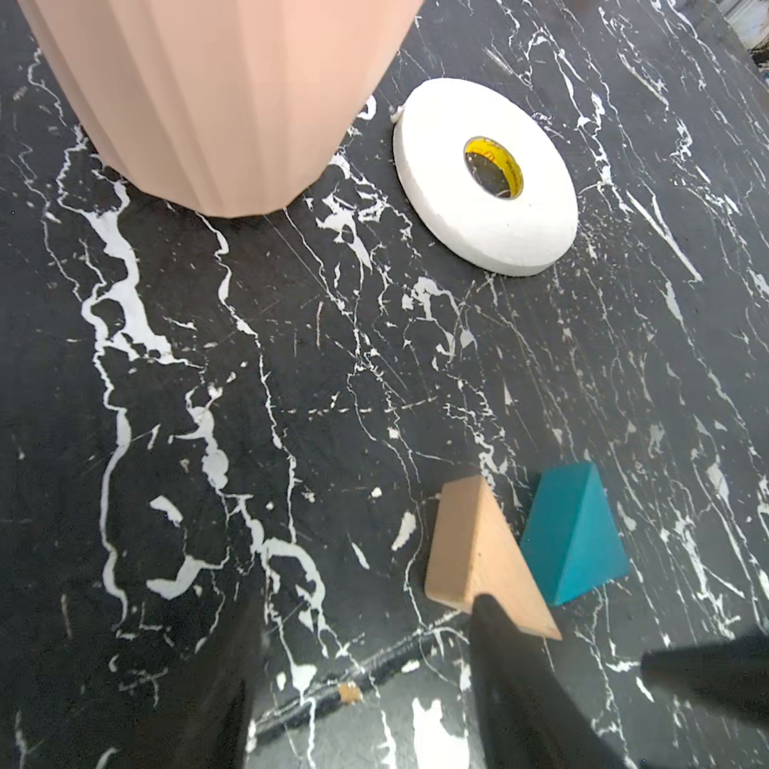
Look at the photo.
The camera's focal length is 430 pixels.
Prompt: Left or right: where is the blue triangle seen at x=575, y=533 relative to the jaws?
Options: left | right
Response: right

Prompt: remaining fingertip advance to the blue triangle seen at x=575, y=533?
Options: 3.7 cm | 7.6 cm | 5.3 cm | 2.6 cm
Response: 5.3 cm

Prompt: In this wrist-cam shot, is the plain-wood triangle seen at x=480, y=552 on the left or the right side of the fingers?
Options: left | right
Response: right

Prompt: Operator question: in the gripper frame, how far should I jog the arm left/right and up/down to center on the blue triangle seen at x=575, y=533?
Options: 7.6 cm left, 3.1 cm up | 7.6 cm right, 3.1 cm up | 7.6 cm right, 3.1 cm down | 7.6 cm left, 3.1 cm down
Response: 7.6 cm right, 3.1 cm down

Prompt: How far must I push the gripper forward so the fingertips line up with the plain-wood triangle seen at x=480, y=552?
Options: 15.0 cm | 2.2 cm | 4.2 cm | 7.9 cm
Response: 4.2 cm

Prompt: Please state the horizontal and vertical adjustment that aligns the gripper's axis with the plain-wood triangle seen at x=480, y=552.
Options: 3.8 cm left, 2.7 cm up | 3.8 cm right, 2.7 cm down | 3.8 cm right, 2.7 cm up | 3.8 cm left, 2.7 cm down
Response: 3.8 cm right, 2.7 cm down

